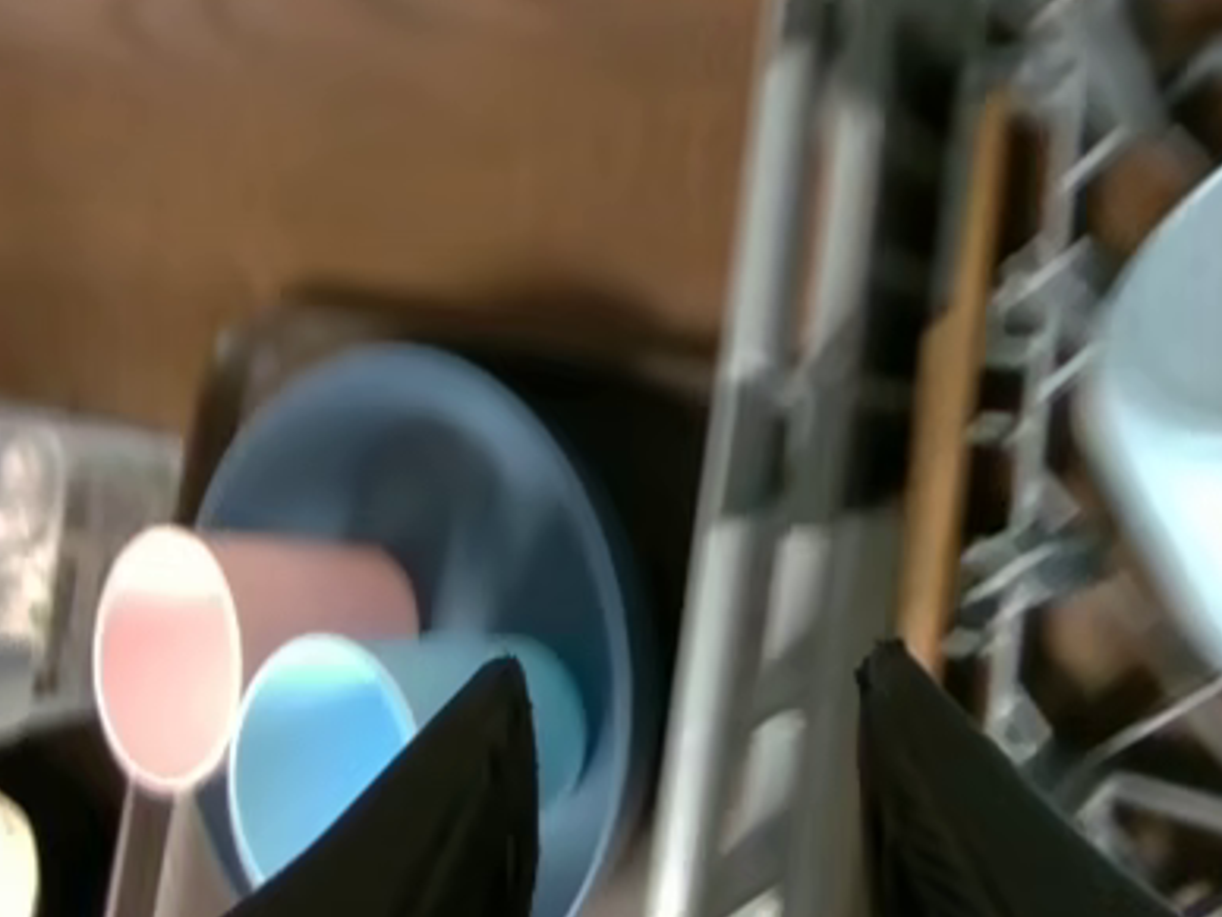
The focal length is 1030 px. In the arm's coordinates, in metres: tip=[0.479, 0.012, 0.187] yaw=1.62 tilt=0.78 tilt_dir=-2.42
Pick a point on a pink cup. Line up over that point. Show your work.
Pink cup: pixel (212, 594)
Going straight down, the gripper lands at: (1078, 608)
Error right in the image ~ -0.245 m
Error up in the image ~ -0.002 m
Image right, in the arm's axes = (cos(yaw), sin(yaw)) = (cos(1.62), sin(1.62)) = (-0.049, 0.999)
Image up, in the arm's axes = (-sin(yaw), cos(yaw)) = (-0.999, -0.049)
Move = error right * image right + error up * image up = -0.245 * (-0.049, 0.999) + (-0.002) * (-0.999, -0.049) = (0.014, -0.245) m
Target = tip + move = (0.479, 0.012) + (0.014, -0.245) = (0.493, -0.233) m
Length of the move = sqrt(0.014**2 + (-0.245)**2) = 0.245 m
Already lined up (within 0.02 m)? 0.245 >= 0.02, so no
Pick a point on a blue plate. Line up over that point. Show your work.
Blue plate: pixel (401, 458)
Going straight down, the gripper lands at: (1078, 608)
Error right in the image ~ -0.231 m
Error up in the image ~ 0.043 m
Image right, in the arm's axes = (cos(yaw), sin(yaw)) = (cos(1.62), sin(1.62)) = (-0.049, 0.999)
Image up, in the arm's axes = (-sin(yaw), cos(yaw)) = (-0.999, -0.049)
Move = error right * image right + error up * image up = -0.231 * (-0.049, 0.999) + 0.043 * (-0.999, -0.049) = (-0.032, -0.233) m
Target = tip + move = (0.479, 0.012) + (-0.032, -0.233) = (0.447, -0.221) m
Length of the move = sqrt((-0.032)**2 + (-0.233)**2) = 0.235 m
Already lined up (within 0.02 m)? 0.235 >= 0.02, so no
